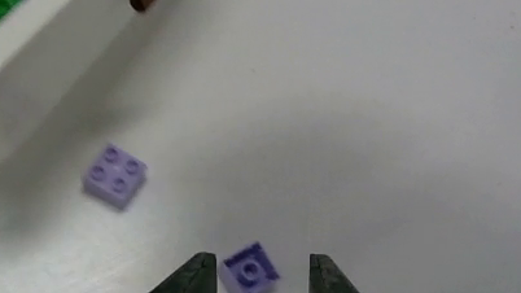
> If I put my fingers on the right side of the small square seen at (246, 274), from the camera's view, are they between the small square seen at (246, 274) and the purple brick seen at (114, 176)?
no
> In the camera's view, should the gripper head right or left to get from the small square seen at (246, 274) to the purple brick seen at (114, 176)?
left
